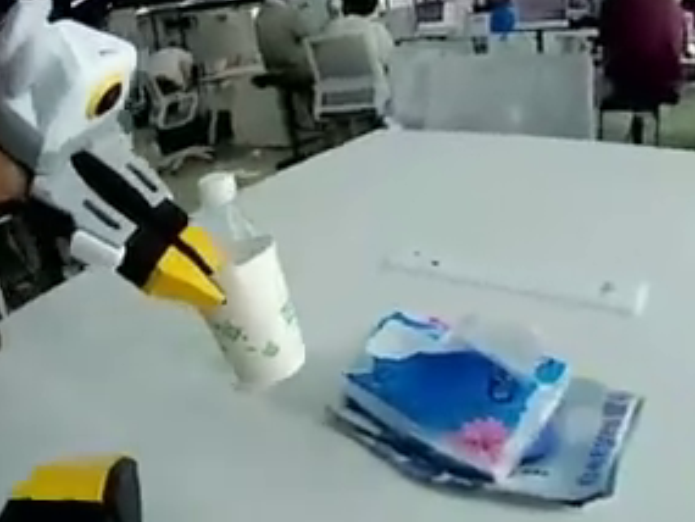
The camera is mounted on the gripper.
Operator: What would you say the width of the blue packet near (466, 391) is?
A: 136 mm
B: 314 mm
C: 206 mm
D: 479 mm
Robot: A
